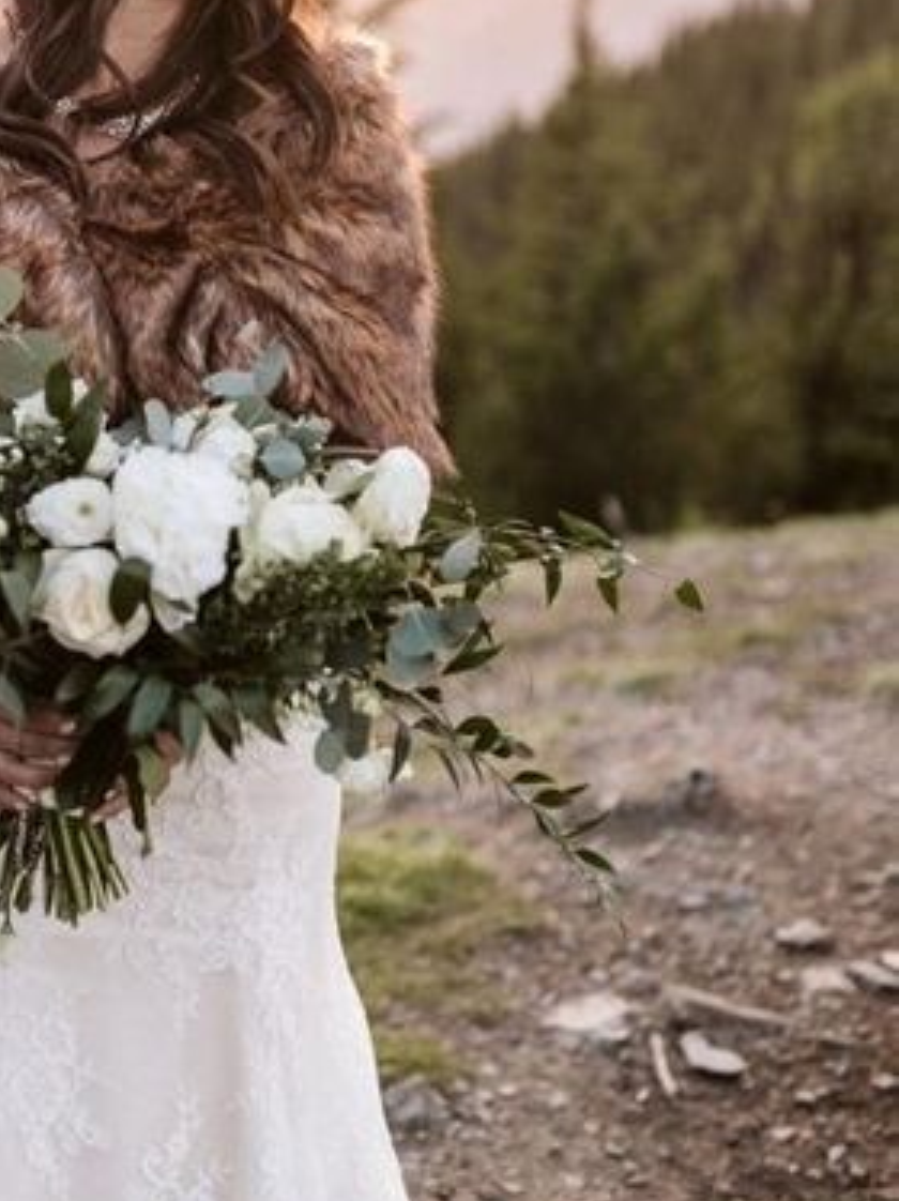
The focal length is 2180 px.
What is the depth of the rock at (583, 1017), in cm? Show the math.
Endpoints: (543, 1018), (634, 1018)
Real size: about 22.4 cm
Size in the image = 634 - 543 = 91 px
Distance = focal length * real size / size in the image = 2180 * 22.4 / 91 = 536.6 cm
